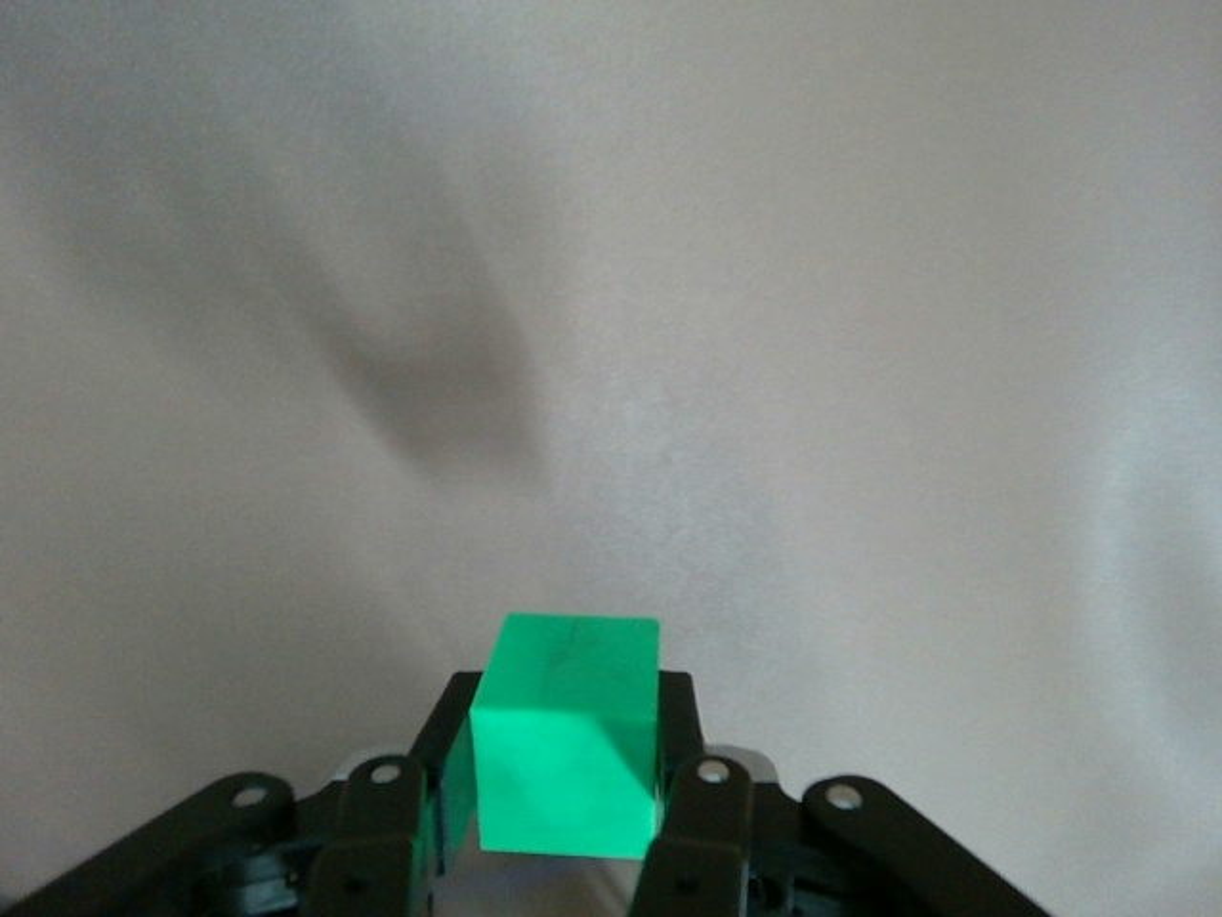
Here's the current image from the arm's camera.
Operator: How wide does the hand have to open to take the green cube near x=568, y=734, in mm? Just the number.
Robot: 32
